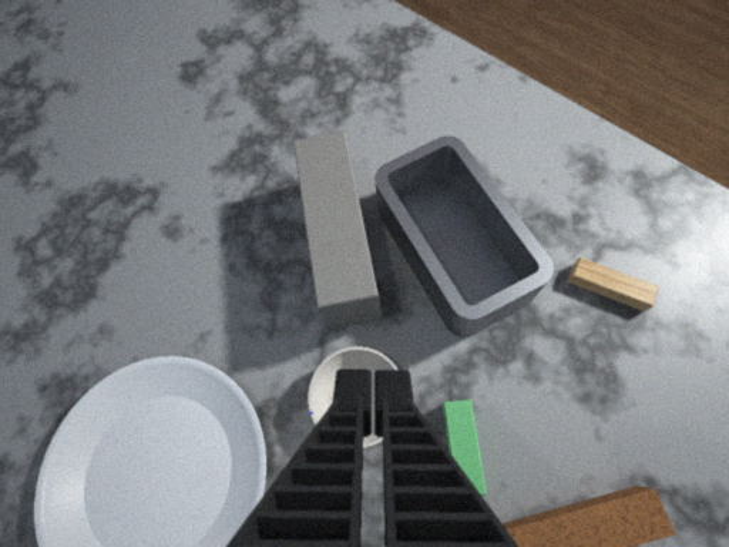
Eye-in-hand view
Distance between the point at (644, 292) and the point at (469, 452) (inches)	6
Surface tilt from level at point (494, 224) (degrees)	90
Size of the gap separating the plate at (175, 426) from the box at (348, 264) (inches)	3
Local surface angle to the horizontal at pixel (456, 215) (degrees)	0
